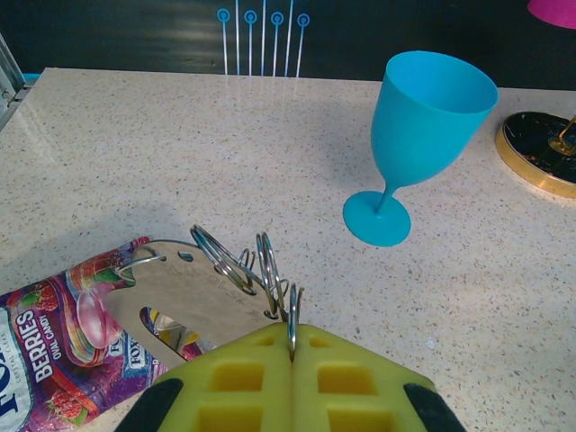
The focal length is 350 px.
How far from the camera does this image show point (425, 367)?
0.29 m

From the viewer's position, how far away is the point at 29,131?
42.7cm

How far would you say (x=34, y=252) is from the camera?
0.33m

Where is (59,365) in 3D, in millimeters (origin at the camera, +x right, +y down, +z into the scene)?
(-159, 105, 242)

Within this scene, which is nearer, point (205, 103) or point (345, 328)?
point (345, 328)

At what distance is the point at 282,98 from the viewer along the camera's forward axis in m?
0.51

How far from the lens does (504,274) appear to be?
35.3 cm

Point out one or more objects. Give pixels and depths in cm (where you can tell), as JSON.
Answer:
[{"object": "blue goblet", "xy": [420, 141], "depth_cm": 25.4}, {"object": "speckled table", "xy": [134, 153], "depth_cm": 41.7}, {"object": "keyring", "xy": [241, 263]}, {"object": "purple berry candy packet", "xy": [49, 338], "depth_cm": 25.0}]

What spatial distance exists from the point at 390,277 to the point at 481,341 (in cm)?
9.5

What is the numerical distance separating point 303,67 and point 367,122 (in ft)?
0.47

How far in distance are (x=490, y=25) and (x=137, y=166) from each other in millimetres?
534

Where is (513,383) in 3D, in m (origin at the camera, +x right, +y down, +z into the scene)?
(0.187, 0.139, 0.287)

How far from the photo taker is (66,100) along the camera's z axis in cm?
47.1

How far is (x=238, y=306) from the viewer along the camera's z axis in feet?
0.35

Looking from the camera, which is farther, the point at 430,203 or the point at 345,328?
the point at 430,203

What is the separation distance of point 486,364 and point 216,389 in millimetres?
305

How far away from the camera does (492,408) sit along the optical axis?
27.4cm

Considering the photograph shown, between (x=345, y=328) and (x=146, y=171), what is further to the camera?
(x=146, y=171)
